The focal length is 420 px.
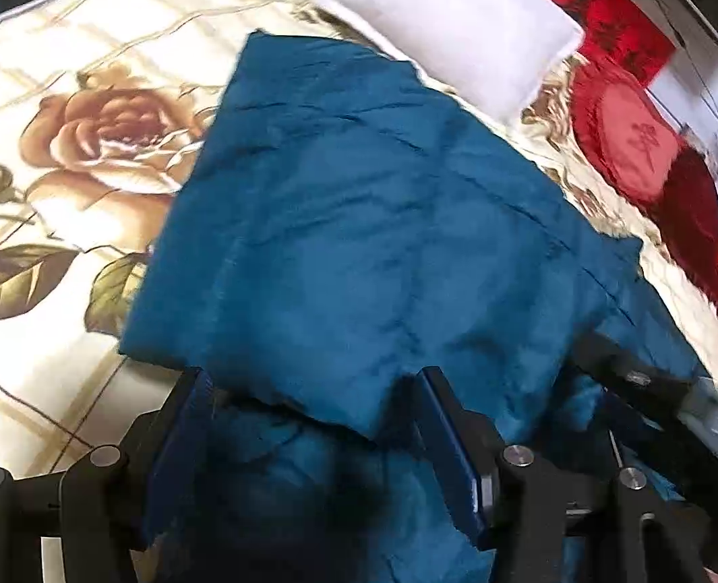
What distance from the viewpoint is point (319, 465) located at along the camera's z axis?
0.151 meters

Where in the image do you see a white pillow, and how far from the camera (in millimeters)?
(456, 18), 535 millimeters

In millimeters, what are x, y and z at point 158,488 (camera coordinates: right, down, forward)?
(-38, 39, 68)

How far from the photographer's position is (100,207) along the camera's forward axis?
0.198m

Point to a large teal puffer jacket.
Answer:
[450,234]

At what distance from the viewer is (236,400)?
155 mm

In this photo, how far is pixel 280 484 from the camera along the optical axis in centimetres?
14.1

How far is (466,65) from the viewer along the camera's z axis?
56.3 centimetres

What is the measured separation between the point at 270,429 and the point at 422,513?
7.6 centimetres

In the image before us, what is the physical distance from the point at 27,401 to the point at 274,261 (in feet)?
0.407

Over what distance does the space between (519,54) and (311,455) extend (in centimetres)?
69.1

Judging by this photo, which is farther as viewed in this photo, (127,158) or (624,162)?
(624,162)

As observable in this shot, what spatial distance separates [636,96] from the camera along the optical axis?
2.680ft

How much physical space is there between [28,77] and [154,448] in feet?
1.069

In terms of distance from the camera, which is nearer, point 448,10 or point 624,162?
point 448,10

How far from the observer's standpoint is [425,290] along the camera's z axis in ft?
0.480

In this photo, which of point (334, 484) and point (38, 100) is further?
point (38, 100)

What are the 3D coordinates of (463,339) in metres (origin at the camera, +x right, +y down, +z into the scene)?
(0.039, 0.018, 0.149)

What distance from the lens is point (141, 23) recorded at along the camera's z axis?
297 mm
